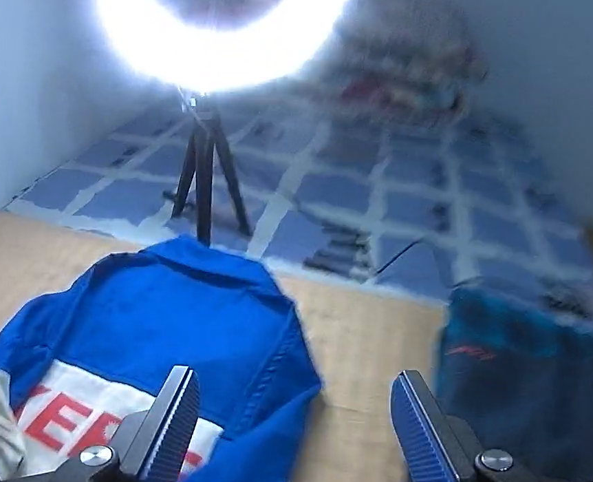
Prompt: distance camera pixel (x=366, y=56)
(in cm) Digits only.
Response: 86.0

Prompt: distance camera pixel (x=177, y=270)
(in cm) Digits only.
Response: 45.6

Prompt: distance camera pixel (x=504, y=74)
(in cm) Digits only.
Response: 125.8

